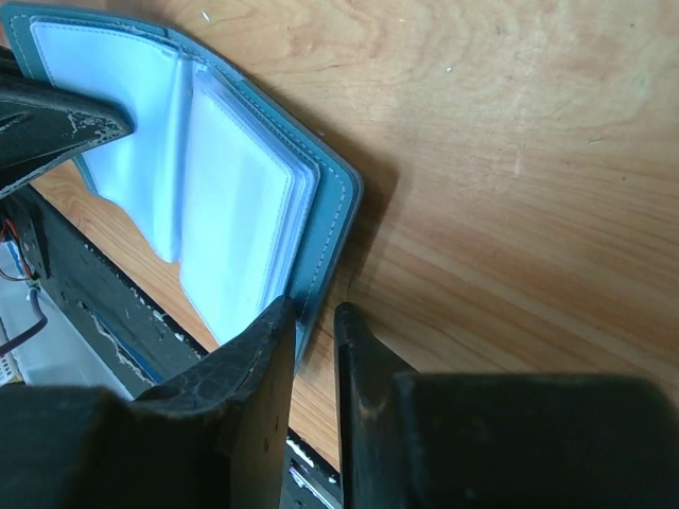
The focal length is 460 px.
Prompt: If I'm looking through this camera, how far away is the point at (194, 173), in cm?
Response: ~16.9 cm

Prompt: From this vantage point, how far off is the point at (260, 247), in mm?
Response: ~149 mm

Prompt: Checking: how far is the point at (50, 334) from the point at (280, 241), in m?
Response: ~0.499 m

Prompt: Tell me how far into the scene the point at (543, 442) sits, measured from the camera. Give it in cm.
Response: ~3.1 cm

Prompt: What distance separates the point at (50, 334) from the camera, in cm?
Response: ~51.4 cm

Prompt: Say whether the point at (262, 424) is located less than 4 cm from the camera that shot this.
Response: No

